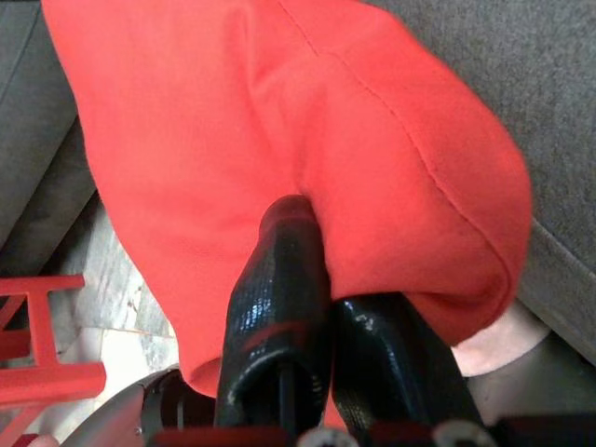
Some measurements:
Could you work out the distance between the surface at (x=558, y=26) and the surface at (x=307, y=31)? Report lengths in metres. approx. 0.082 m
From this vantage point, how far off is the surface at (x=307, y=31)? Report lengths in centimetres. approx. 9.3 cm
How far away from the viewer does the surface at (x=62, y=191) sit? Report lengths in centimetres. approx. 90.0 cm
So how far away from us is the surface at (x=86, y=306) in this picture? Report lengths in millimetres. approx. 1039 mm
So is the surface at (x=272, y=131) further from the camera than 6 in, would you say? no
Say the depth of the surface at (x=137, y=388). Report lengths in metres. approx. 0.382 m
